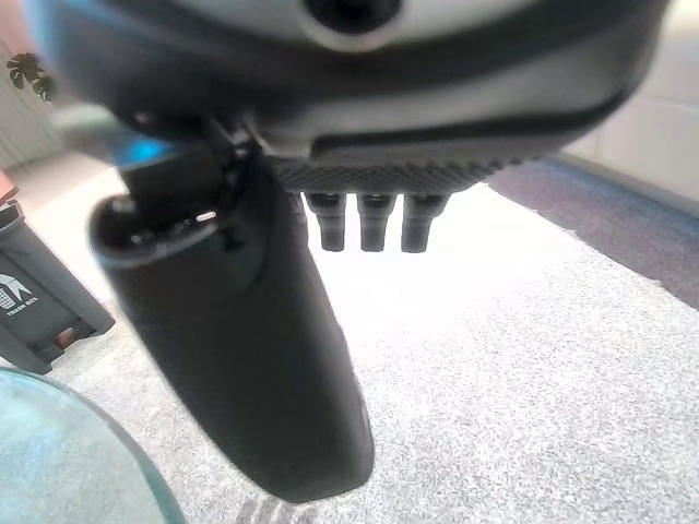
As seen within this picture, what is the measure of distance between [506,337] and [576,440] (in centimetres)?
17.4

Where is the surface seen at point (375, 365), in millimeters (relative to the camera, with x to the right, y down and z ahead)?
(48, 164, 590)

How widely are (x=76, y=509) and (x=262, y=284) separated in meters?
0.168

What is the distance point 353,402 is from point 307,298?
36 mm

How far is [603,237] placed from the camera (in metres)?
0.671

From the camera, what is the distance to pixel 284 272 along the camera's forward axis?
0.212 ft

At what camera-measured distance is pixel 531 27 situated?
4.1 centimetres

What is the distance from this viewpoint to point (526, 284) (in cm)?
63.5

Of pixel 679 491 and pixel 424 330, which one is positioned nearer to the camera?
pixel 679 491

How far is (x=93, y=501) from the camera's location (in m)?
0.145

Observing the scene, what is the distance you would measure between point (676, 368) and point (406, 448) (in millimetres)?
384

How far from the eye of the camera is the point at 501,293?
635mm

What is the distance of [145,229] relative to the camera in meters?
0.060

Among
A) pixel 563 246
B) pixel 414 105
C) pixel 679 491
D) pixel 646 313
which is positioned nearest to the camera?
pixel 414 105

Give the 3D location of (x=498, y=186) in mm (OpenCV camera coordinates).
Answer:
(409, -236, 902)

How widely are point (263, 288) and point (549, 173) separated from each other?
102.4 cm

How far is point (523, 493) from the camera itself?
1.279 feet

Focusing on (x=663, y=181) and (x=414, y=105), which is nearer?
(x=414, y=105)

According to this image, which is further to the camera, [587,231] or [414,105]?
[587,231]

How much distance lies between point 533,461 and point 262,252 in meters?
0.490

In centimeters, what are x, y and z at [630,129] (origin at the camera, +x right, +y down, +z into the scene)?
(50.3, -25.6, 58.7)

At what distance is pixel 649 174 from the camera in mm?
597

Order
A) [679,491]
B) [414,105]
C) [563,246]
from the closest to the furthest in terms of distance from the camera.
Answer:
[414,105] < [679,491] < [563,246]
